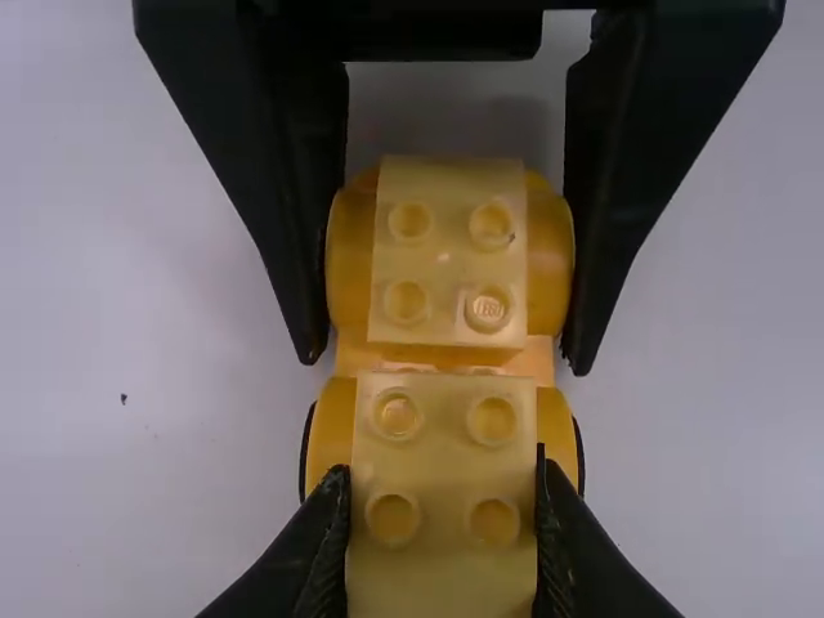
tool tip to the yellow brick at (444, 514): 2 cm
